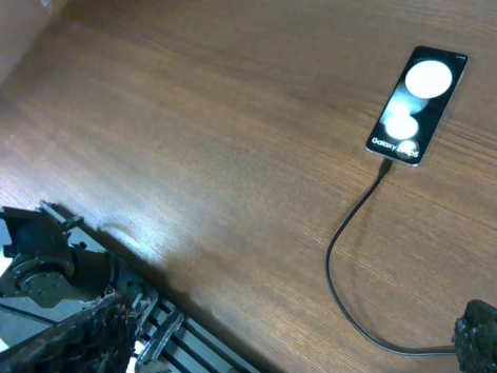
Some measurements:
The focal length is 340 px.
Quick one: is the phone under 30 mm wide? Answer yes or no.

no

Report the depth value at the phone. Give it in millimetres.

429 mm

